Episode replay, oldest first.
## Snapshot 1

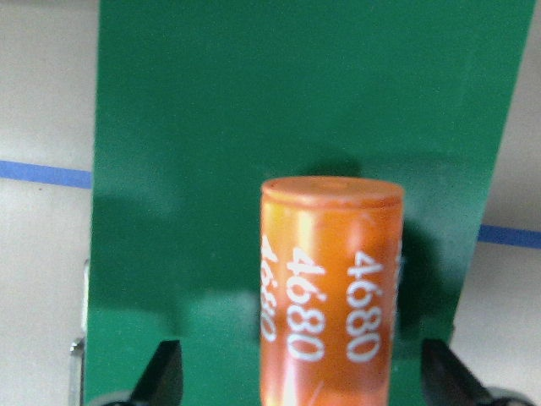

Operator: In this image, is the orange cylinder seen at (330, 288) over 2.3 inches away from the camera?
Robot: yep
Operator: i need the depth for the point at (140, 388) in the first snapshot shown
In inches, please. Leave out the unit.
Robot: 4.4
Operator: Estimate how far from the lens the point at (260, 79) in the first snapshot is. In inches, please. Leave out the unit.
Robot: 5.5
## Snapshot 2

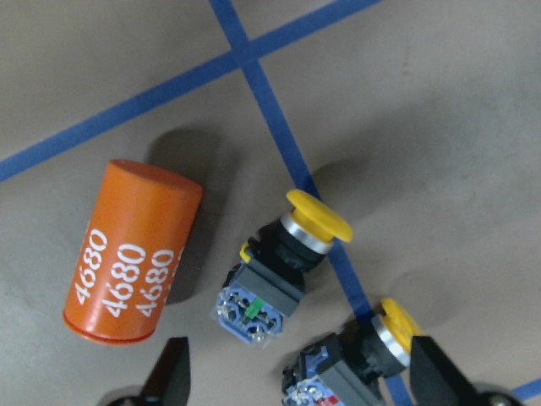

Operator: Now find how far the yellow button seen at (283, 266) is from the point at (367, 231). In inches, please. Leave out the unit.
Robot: 2.1
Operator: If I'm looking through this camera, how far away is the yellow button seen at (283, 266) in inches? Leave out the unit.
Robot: 7.5
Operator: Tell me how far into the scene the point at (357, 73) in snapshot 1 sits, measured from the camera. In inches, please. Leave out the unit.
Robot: 5.5
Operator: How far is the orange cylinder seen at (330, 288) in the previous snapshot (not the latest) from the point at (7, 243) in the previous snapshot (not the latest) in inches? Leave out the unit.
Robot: 8.3
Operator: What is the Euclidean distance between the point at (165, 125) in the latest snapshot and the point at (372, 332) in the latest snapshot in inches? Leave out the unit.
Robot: 6.0
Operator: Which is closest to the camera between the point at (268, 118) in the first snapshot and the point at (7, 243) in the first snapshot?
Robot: point at (268, 118) in the first snapshot
